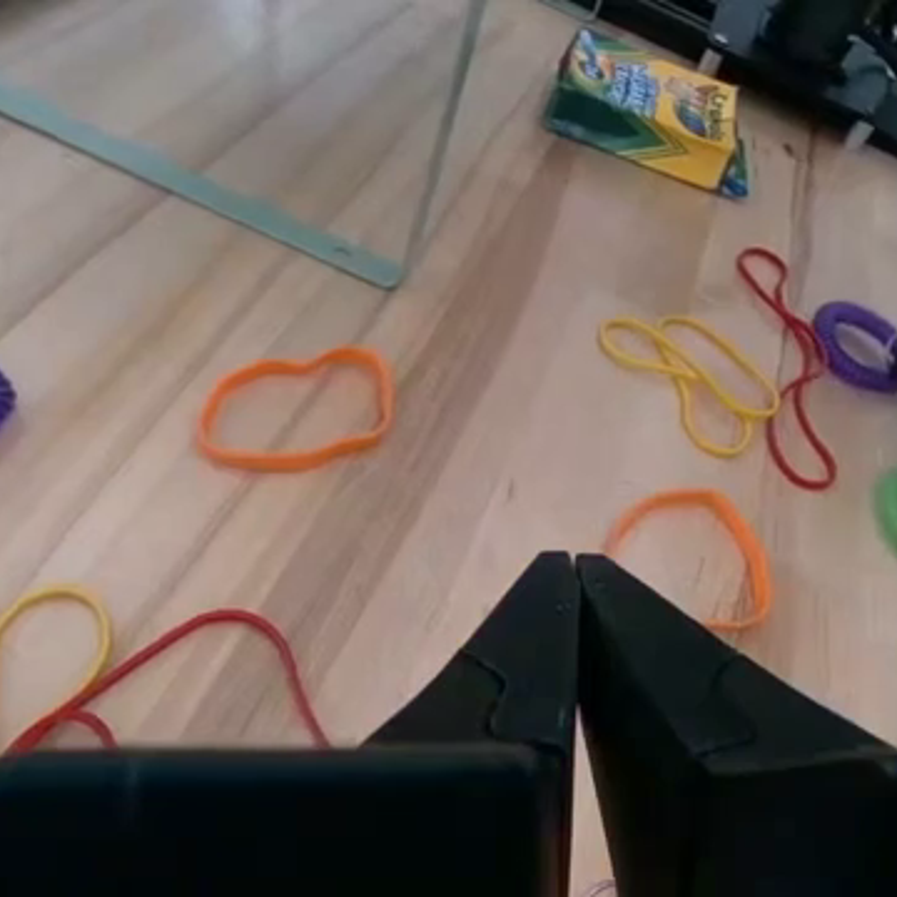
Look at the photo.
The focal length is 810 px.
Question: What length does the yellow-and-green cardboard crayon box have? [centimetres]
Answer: 10.1 cm

